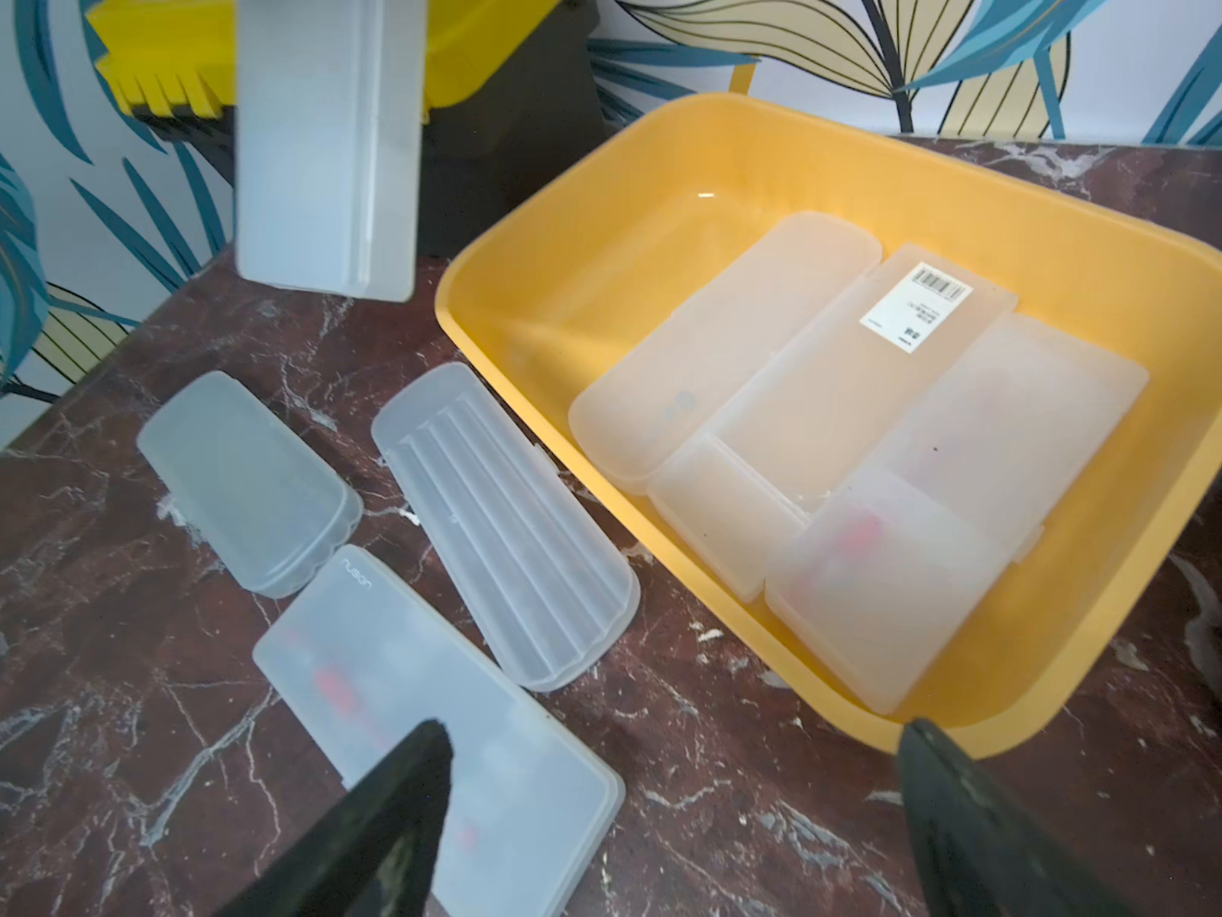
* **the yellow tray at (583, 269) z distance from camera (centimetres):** 37.6
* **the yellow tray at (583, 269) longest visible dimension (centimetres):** 36.1
